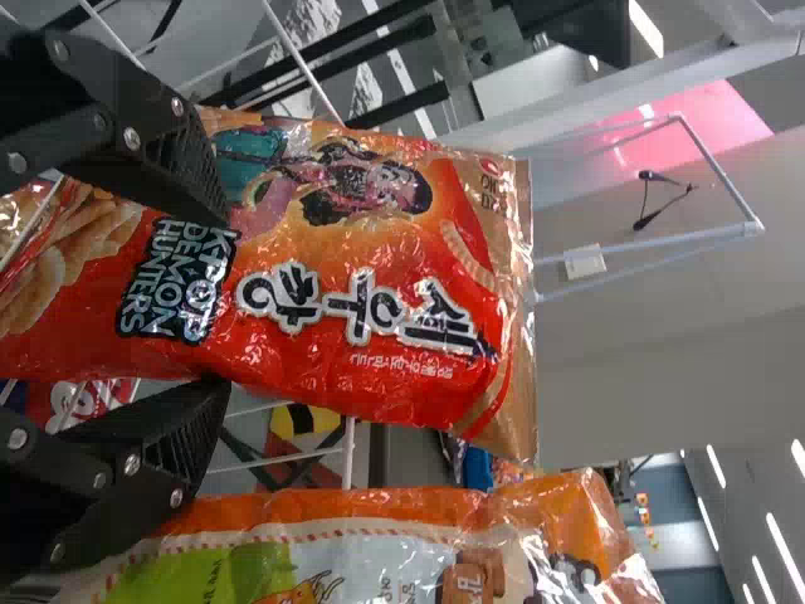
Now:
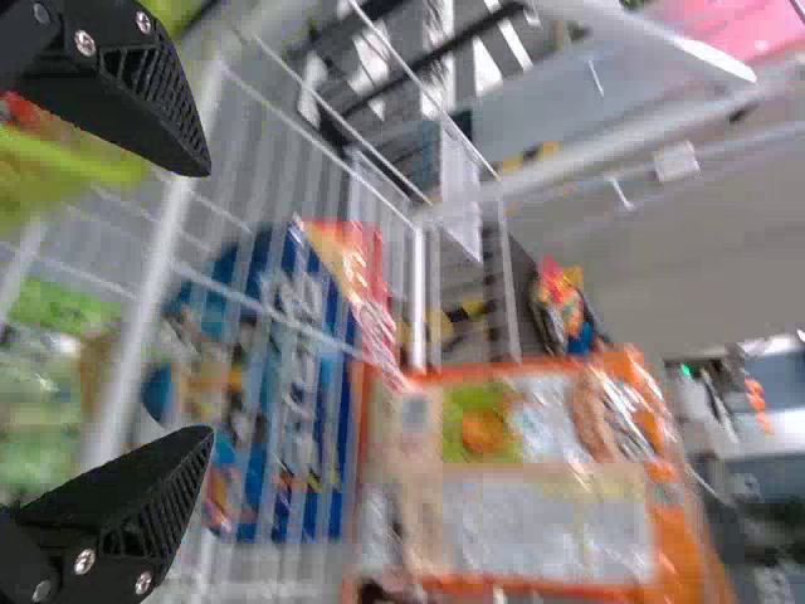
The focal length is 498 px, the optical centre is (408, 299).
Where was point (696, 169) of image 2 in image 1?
[602, 267]
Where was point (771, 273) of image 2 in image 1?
[675, 382]
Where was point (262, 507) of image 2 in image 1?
out of view
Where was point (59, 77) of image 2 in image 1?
on the gripper
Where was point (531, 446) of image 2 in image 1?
out of view
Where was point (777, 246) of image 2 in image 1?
[681, 353]
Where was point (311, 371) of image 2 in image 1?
out of view
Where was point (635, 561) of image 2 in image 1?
out of view
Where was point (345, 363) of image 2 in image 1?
out of view
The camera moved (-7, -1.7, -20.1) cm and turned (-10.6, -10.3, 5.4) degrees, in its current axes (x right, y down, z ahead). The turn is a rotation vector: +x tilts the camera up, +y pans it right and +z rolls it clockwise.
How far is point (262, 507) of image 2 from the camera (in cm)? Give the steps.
In image 1: out of view, so can't triangulate
Estimated depth ≈ 37.5 cm
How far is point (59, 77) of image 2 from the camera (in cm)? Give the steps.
In image 1: it moves with the camera, so can't triangulate
Estimated depth ≈ 10.8 cm
